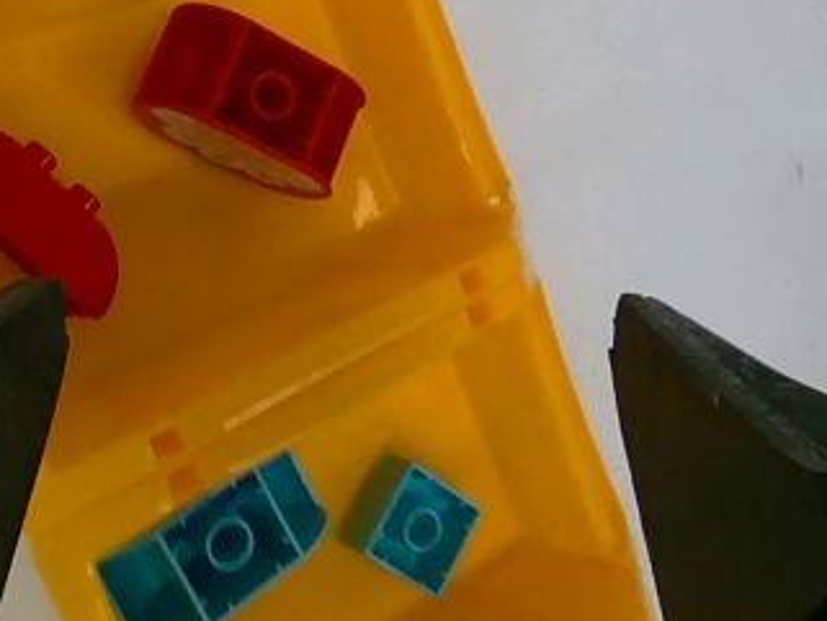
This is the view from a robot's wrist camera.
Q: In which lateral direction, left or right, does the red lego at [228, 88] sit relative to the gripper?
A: left
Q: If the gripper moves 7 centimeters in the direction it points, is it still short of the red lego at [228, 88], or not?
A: yes
